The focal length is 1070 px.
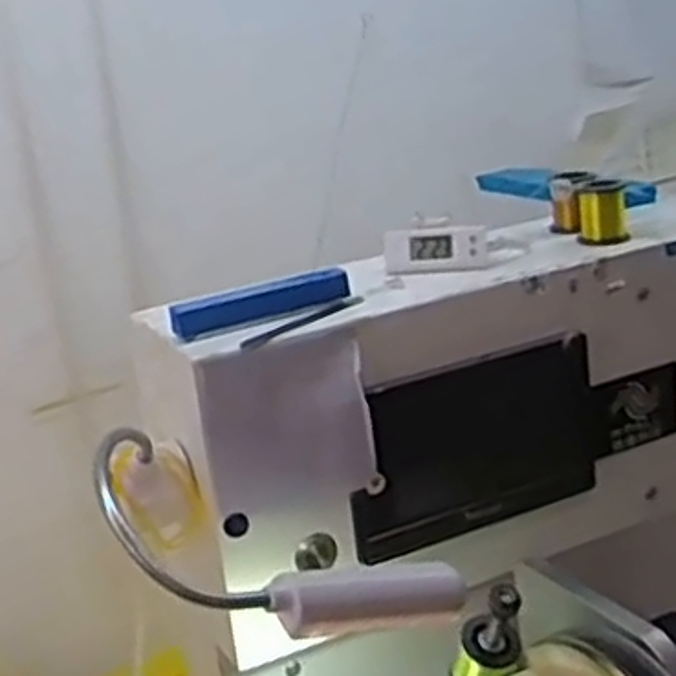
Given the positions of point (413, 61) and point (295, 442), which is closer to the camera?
point (295, 442)

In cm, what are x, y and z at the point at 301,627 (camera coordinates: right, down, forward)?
(-1.3, 10.0, 37.4)

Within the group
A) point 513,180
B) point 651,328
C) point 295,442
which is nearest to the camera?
point 295,442

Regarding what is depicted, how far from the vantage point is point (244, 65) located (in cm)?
81.5

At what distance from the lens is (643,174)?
3.001 feet

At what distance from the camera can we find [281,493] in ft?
1.60

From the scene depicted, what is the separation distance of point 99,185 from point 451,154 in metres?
0.29

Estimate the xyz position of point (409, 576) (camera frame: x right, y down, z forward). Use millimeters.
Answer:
(26, 89, 405)

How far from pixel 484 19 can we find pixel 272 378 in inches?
18.84

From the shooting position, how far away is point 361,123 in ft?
2.77

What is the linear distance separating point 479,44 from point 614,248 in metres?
0.35

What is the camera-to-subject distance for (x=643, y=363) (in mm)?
564

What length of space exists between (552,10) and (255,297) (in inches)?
18.53

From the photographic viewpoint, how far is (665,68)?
87.9cm

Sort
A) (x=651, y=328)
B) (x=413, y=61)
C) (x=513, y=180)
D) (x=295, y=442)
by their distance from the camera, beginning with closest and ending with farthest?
(x=295, y=442) < (x=651, y=328) < (x=513, y=180) < (x=413, y=61)

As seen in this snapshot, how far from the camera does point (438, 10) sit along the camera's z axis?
829 mm

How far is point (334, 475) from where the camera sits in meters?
0.49

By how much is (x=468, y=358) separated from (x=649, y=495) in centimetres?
14.7

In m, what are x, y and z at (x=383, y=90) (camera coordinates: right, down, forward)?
(0.036, -0.196, 0.840)

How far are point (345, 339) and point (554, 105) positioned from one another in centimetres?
46.2

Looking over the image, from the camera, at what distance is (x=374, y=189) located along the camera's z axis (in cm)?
85.6

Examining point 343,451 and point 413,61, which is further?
point 413,61

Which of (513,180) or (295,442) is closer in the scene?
(295,442)
